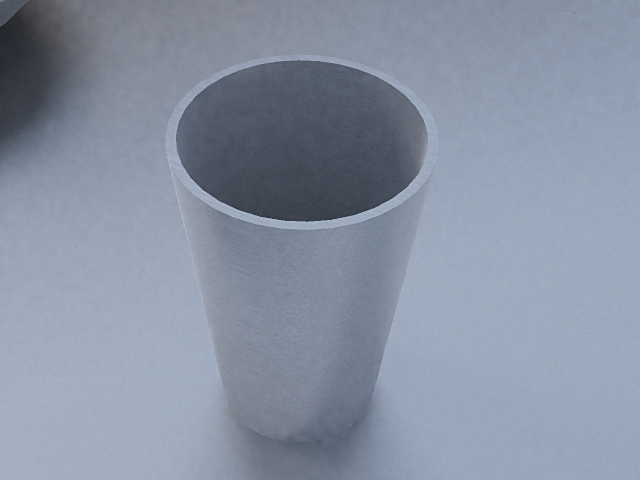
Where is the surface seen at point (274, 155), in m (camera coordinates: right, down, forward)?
(-0.015, -0.028, 0.352)

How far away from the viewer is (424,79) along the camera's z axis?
515 mm

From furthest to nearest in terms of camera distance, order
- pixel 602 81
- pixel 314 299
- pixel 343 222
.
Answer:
pixel 602 81 → pixel 314 299 → pixel 343 222

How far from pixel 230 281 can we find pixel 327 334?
3.4 centimetres

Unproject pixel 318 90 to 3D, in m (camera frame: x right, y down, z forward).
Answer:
(0.000, -0.047, 0.338)

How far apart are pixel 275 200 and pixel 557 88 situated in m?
0.205

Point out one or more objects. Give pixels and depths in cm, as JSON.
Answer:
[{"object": "cup", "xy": [298, 277], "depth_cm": 29.4}]

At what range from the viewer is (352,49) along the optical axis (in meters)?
0.531

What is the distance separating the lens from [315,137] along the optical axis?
1.145 feet

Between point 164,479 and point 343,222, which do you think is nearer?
point 343,222

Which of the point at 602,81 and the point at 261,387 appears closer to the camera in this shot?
the point at 261,387

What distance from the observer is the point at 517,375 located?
0.389 meters

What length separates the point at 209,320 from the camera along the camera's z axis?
13.42 inches

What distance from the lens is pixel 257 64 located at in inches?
12.96

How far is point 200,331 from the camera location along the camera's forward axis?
40.0 cm

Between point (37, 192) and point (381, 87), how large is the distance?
0.188 metres

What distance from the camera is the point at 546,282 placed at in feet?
1.386

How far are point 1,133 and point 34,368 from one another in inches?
5.42
